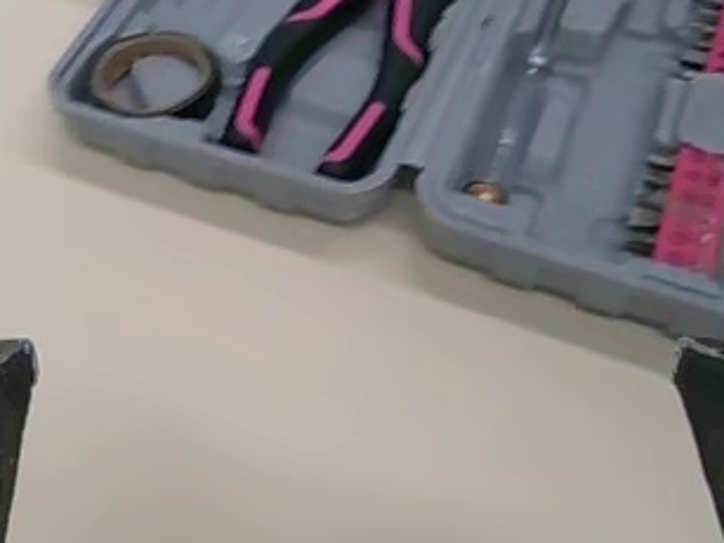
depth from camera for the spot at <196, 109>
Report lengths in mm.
309 mm

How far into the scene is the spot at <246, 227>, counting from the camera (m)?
0.287 m

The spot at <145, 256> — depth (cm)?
28.0 cm

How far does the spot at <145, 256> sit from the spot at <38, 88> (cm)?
8.7 cm

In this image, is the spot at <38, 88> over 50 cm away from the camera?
nope

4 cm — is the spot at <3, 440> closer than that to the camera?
nope

